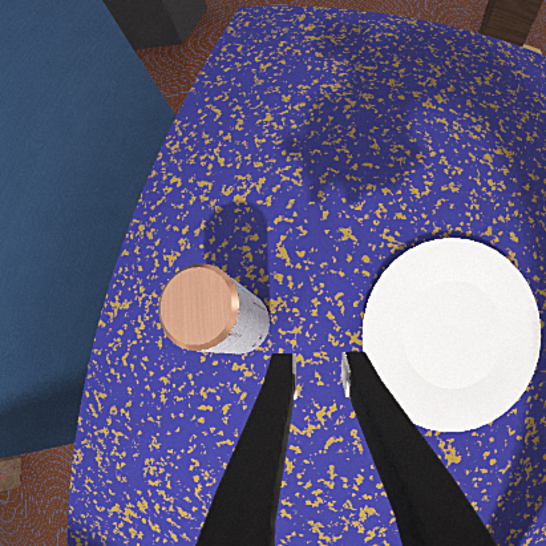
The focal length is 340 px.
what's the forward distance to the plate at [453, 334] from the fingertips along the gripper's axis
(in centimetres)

16.4

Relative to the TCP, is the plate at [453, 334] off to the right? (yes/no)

Yes.

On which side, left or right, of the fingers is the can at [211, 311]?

left

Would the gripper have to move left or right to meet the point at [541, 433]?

right

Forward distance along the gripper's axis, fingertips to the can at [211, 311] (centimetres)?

9.1

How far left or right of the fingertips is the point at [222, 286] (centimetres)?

6.3 to the left

